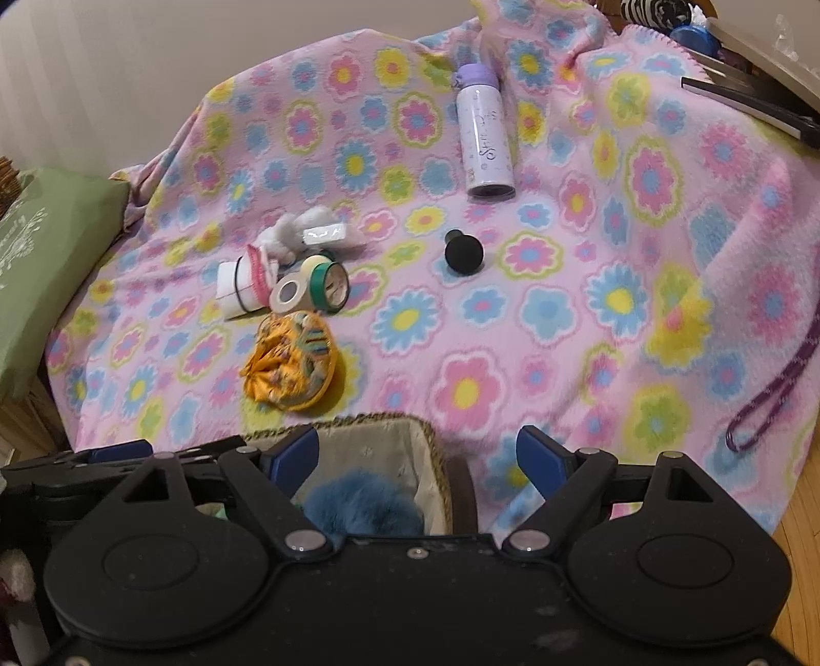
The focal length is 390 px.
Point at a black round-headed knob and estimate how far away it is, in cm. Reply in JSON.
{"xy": [465, 250], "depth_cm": 36.5}
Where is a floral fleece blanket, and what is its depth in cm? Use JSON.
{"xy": [644, 287], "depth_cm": 27.2}
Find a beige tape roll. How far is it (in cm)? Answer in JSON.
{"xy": [288, 297], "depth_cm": 38.7}
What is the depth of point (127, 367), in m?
0.394
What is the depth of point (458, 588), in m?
0.047
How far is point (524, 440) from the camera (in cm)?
12.7
